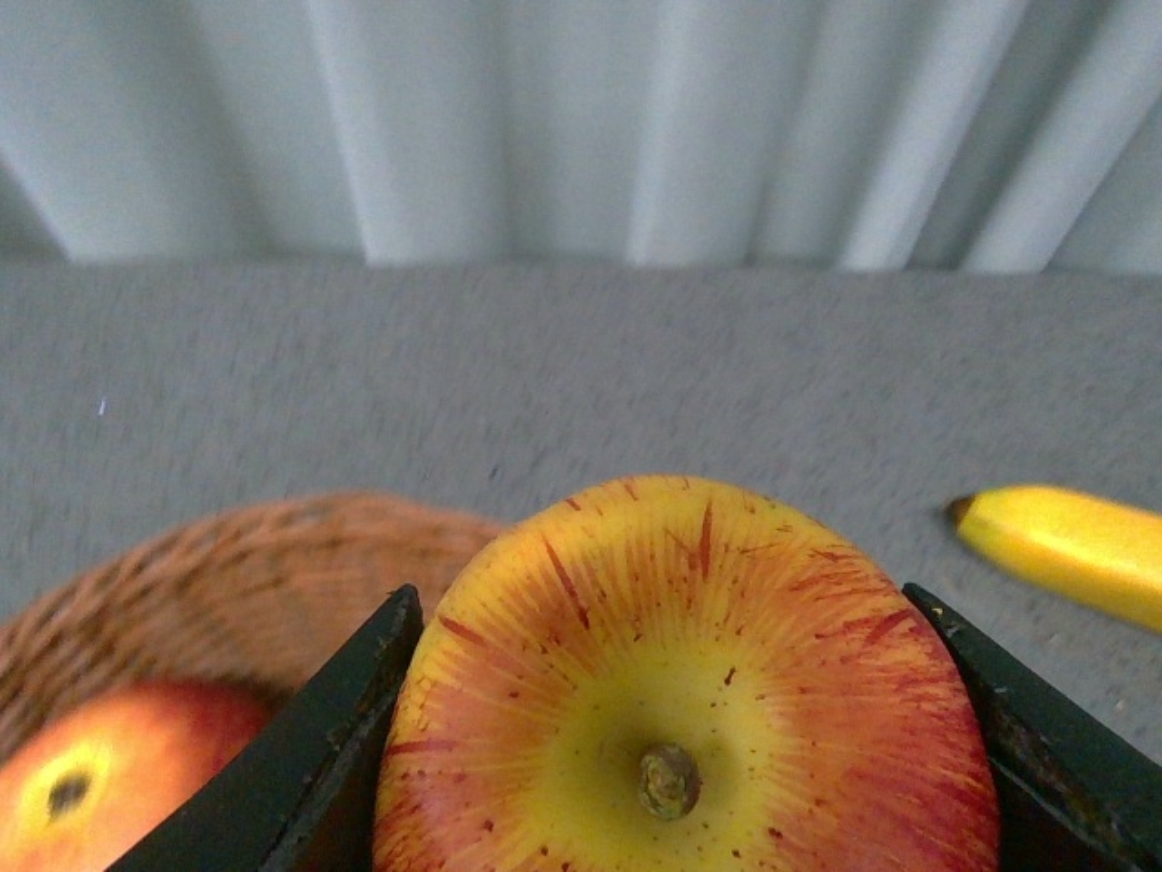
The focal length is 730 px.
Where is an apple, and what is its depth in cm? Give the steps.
Position in the image: (681, 698)
Edge pixels: (409, 673), (957, 673)
Apparent span = 957 − 409 = 548 px
Physical span ≈ 5.7 cm
Distance = focal length × physical span / apparent span = 730 × 5.7 / 548 = 7.6 cm
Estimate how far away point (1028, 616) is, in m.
0.270
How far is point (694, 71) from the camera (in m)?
0.307
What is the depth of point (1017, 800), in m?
0.071
